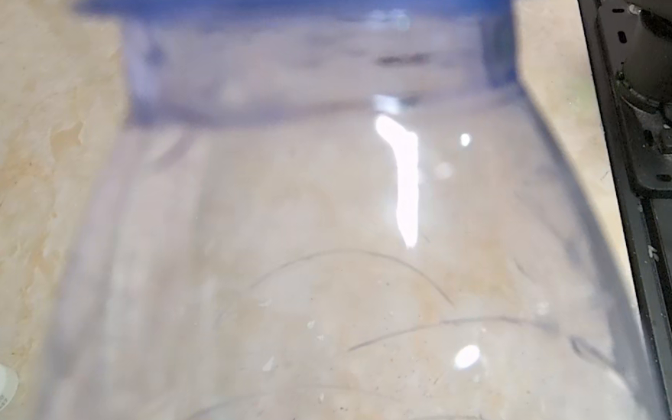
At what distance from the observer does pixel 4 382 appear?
1.152ft

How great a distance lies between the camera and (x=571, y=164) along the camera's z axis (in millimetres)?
374

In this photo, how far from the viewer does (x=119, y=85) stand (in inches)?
20.39

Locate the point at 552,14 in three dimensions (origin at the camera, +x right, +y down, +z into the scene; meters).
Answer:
(0.209, -0.175, 0.470)

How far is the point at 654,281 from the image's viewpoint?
31.3 cm

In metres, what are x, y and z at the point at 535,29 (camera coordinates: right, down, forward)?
(0.189, -0.159, 0.462)

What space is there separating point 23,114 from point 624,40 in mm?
558

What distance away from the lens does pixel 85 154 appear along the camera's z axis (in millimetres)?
471

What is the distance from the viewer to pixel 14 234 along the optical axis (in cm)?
43.4

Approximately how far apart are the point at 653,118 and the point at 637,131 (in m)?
0.014

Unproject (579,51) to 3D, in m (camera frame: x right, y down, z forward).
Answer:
(0.219, -0.133, 0.436)

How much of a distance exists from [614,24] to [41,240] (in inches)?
20.05

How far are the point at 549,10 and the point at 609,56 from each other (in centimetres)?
8.9

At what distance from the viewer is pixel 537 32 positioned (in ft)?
1.504

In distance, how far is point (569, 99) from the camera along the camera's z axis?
0.409 metres

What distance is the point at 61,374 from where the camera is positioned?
35.8 cm
